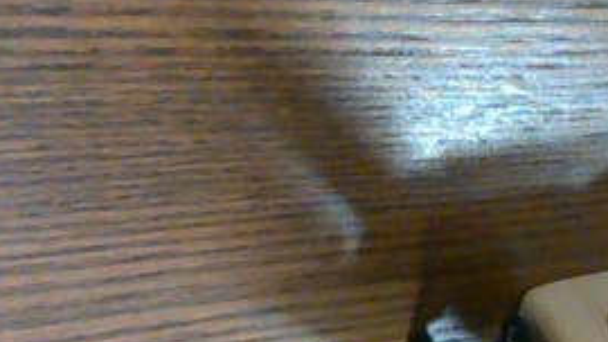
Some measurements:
Camera-to-surface at (x=530, y=221) range? Answer: roughly 8.9 cm
depth of the surface at (x=266, y=97) Answer: roughly 7.2 cm
From the camera's point of view, is the surface at (x=415, y=129) more than 20 cm away? True or false? Answer: false
What's the depth of the surface at (x=350, y=241) in this frame? Answer: roughly 8.5 cm
I need the actual distance from the surface at (x=415, y=129) to the surface at (x=465, y=266), not the on-screen one. Answer: roughly 2.3 cm
